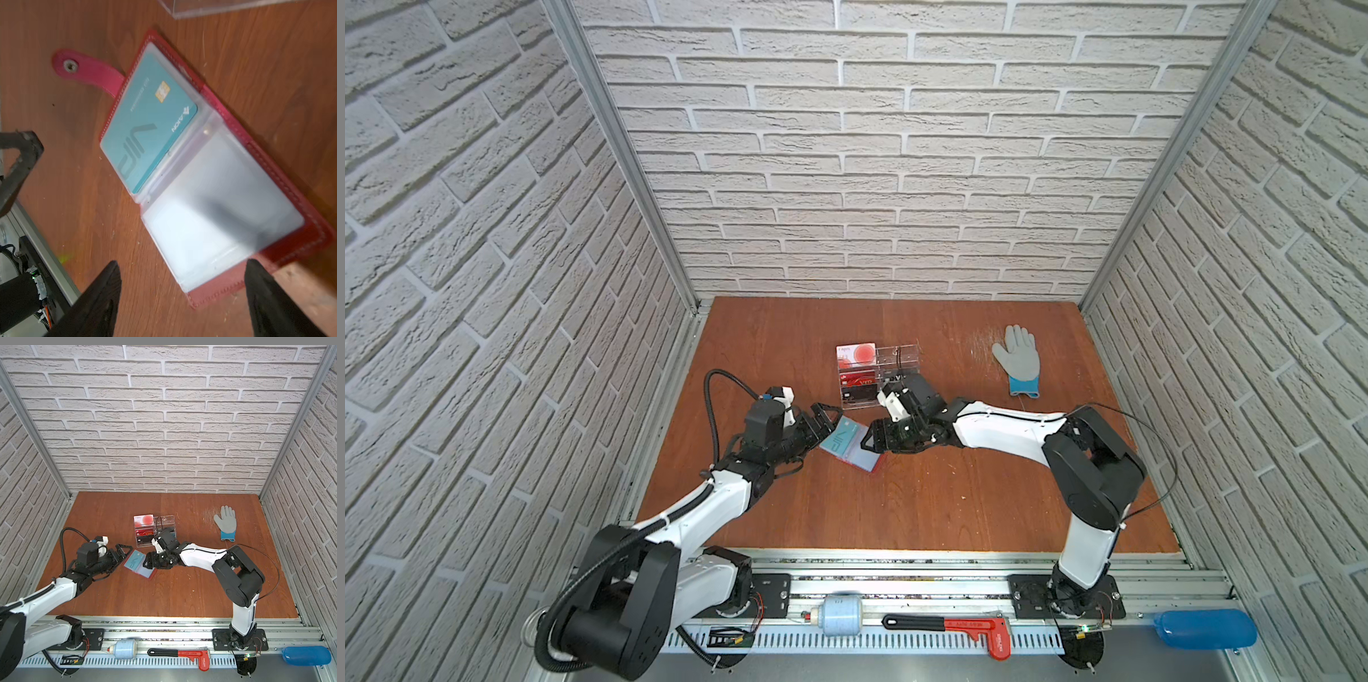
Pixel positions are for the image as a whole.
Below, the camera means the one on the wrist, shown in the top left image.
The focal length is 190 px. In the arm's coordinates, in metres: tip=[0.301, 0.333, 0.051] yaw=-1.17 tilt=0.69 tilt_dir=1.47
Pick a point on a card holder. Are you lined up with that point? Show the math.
Card holder: at (314, 231)
Spot straight below the gripper: (211, 240)
Error right in the image ~ 0.052 m
Error up in the image ~ 0.018 m
Image right, in the arm's axes = (cos(yaw), sin(yaw)) = (cos(-1.17), sin(-1.17)) = (0.390, -0.921)
Image up, in the arm's axes = (-sin(yaw), cos(yaw)) = (0.921, 0.390)
Move = error right * image right + error up * image up = 0.052 * (0.390, -0.921) + 0.018 * (0.921, 0.390) = (0.037, -0.041) m
New position = tip + move = (0.301, 0.333) + (0.037, -0.041) = (0.338, 0.292) m
Distance to move = sqrt(0.037**2 + (-0.041)**2) = 0.055 m
Lined up (within 0.02 m)? 0.055 >= 0.02, so no
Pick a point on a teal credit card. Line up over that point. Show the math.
Teal credit card: at (151, 133)
Spot straight below the gripper: (211, 240)
Error right in the image ~ -0.048 m
Error up in the image ~ 0.062 m
Image right, in the arm's axes = (cos(yaw), sin(yaw)) = (cos(-1.17), sin(-1.17)) = (0.390, -0.921)
Image up, in the arm's axes = (-sin(yaw), cos(yaw)) = (0.921, 0.390)
Move = error right * image right + error up * image up = -0.048 * (0.390, -0.921) + 0.062 * (0.921, 0.390) = (0.038, 0.068) m
New position = tip + move = (0.301, 0.333) + (0.038, 0.068) = (0.339, 0.401) m
Distance to move = sqrt(0.038**2 + 0.068**2) = 0.078 m
Lined up before moving (within 0.02 m)? 0.078 >= 0.02, so no
